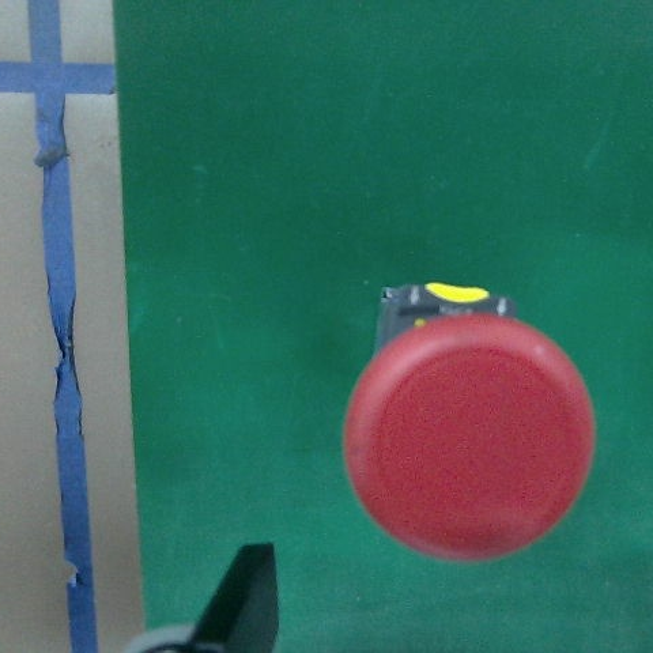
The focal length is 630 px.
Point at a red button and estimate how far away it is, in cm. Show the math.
Position in the image: (470, 429)
Opposite edges: (346, 437), (593, 437)
Span in pixels = 593 - 346 = 247 px
Physical span: about 5.9 cm
Distance = focal length * physical span / span in pixels = 630 * 5.9 / 247 = 15.0 cm
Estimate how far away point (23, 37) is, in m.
0.211
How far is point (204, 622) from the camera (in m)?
0.111
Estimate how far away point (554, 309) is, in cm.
16.5
